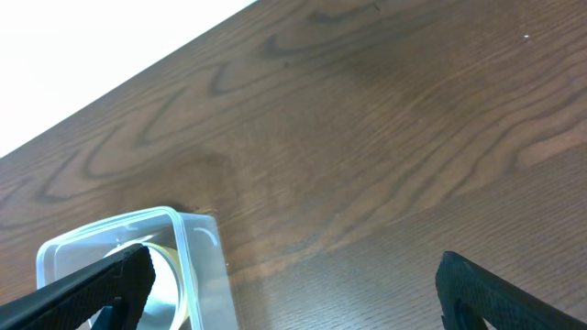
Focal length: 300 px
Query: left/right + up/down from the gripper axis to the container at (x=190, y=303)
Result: left by 9.2 centimetres, down by 15.6 centimetres
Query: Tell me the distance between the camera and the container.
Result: 26.9 centimetres
